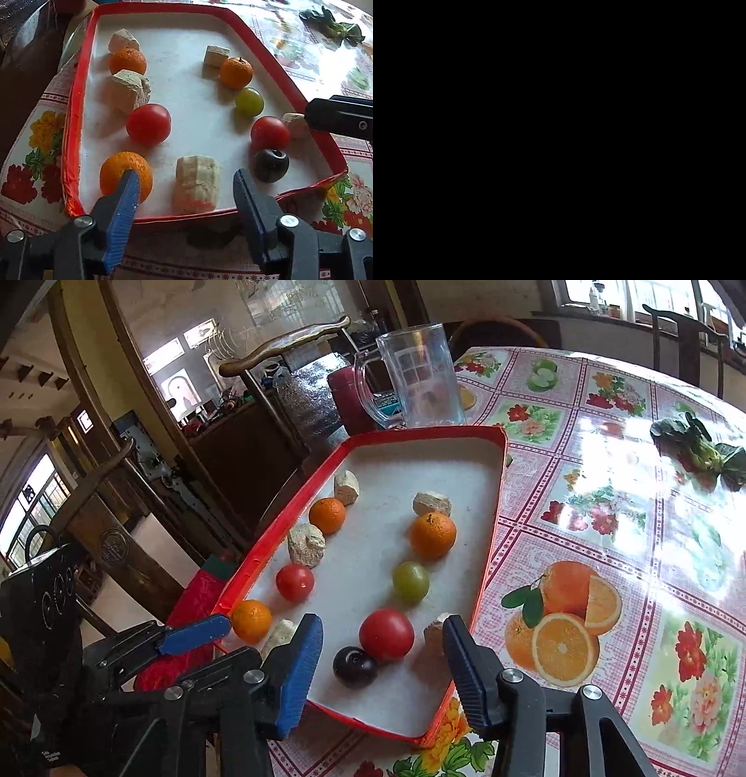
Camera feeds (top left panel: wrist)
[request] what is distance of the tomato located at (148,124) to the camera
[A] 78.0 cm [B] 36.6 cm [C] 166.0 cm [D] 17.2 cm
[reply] D
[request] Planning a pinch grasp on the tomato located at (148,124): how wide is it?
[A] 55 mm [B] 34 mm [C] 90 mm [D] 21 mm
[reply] B
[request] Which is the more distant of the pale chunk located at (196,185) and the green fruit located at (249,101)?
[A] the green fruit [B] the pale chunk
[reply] A
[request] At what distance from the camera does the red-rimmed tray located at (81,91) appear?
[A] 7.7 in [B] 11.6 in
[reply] A
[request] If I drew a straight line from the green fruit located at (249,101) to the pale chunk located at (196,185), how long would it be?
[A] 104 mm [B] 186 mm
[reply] A
